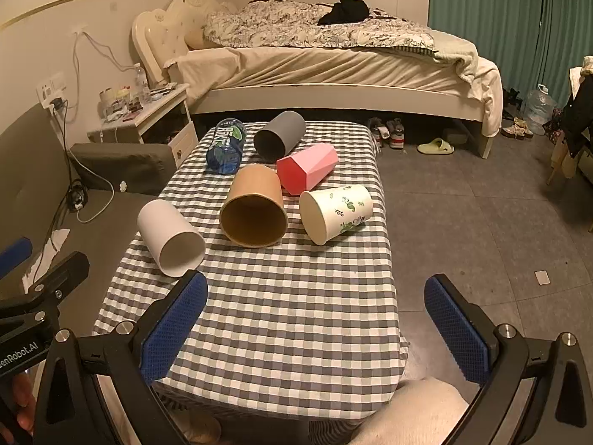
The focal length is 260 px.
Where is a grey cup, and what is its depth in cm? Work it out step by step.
Position in the image: (278, 136)
Edge pixels: (259, 154), (302, 117)
Size in the image = √((302 − 259)² + (154 − 117)²) = 57 px
Physical size ≈ 11.3 cm
Depth = focal length × physical size ÷ size in the image = 260 × 11.3 ÷ 57 = 51.5 cm
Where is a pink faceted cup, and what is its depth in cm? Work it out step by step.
Position in the image: (309, 166)
Edge pixels: (300, 151), (316, 184)
Size in the image = √((316 − 300)² + (184 − 151)²) = 37 px
Physical size ≈ 5.7 cm
Depth = focal length × physical size ÷ size in the image = 260 × 5.7 ÷ 37 = 40.1 cm
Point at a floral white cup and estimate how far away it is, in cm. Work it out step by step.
Position in the image: (336, 212)
Edge pixels: (333, 188), (340, 234)
Size in the image = √((340 − 333)² + (234 − 188)²) = 47 px
Physical size ≈ 5.7 cm
Depth = focal length × physical size ÷ size in the image = 260 × 5.7 ÷ 47 = 31.5 cm
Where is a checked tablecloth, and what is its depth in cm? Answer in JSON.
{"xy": [300, 320], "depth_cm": 26.2}
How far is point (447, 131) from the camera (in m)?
1.502
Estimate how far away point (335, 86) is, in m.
1.225
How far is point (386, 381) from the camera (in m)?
0.205
